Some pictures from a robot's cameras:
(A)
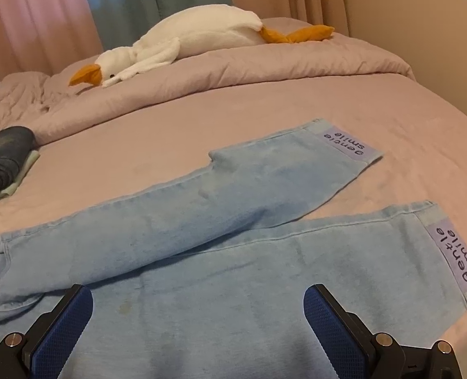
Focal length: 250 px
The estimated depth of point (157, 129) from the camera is 51.4 cm.
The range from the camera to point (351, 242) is 24.4 cm.
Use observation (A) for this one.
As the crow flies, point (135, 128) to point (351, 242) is 49.5 cm.
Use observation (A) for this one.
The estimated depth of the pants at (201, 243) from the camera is 25.0 cm.
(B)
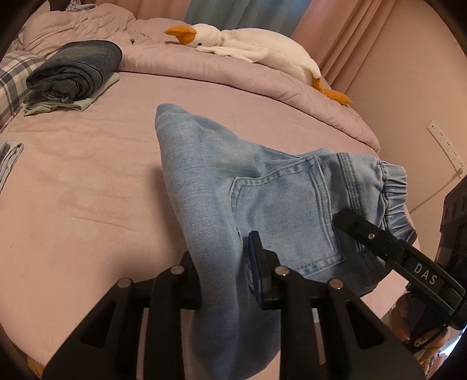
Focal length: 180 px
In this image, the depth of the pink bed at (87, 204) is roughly 16.7 cm.
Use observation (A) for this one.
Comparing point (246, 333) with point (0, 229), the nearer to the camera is point (246, 333).
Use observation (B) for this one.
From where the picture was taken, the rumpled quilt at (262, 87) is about 50.0 cm away.
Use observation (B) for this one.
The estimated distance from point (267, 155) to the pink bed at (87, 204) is 22.1 cm.
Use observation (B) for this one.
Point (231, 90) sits 47.8 cm from the camera.
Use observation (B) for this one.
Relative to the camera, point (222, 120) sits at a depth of 36.0 cm.
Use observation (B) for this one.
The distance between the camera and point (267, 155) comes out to 17.3 cm.
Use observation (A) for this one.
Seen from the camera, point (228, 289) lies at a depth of 22.4 cm.
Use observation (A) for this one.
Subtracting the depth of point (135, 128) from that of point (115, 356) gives -36.5 cm.
